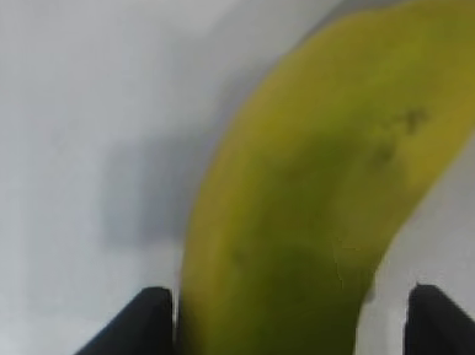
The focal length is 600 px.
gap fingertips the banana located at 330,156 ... 4.4 cm
